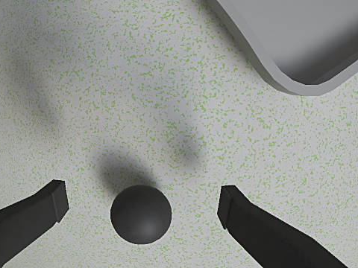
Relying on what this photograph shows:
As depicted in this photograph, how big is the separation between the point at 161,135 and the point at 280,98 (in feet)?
0.332

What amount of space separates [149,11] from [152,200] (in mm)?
150

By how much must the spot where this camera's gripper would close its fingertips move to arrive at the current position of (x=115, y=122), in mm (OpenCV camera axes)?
(-30, -55, 42)

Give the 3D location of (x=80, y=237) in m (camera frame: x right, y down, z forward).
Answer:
(-0.118, 0.129, 0.212)

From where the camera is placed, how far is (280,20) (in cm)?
13.1

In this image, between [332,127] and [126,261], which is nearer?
[332,127]

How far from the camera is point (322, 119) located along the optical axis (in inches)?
5.71

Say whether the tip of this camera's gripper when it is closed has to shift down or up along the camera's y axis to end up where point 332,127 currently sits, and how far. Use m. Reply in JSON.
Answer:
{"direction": "up", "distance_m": 0.050}

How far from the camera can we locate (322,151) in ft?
0.492

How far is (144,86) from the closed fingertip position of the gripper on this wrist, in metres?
0.089

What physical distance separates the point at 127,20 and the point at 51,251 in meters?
0.323

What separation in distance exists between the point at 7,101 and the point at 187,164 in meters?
0.227

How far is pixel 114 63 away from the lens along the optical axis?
0.161 metres

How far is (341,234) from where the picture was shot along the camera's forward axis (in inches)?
6.35

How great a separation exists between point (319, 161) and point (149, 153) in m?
0.151

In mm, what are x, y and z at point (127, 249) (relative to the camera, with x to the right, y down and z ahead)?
(-56, 132, 203)

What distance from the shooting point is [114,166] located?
0.596ft

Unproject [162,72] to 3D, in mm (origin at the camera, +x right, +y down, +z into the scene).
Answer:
(-13, -49, 157)

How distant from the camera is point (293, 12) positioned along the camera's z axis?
0.419ft

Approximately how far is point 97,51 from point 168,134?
9.6 cm

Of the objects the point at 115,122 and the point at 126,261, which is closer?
the point at 115,122

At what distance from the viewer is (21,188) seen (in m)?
0.215

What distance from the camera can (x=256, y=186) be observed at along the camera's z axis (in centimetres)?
16.5
